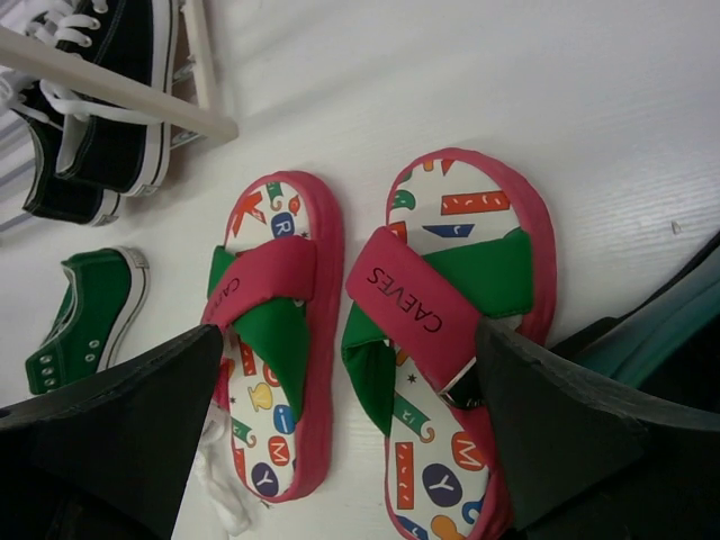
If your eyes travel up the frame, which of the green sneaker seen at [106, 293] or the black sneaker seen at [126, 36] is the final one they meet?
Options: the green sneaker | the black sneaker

the black sneaker

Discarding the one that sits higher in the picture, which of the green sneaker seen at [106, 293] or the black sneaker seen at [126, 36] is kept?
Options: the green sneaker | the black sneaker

the green sneaker

